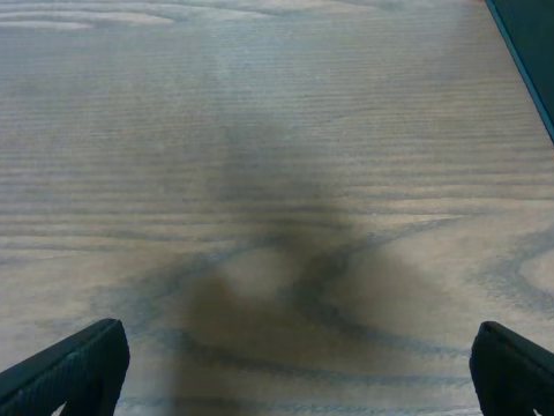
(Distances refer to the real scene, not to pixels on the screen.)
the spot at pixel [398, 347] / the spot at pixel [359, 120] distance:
141 mm.
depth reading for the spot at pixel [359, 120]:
244 mm.
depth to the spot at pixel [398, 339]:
186 mm.
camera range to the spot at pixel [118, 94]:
257 mm.
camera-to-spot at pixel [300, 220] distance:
215 mm.
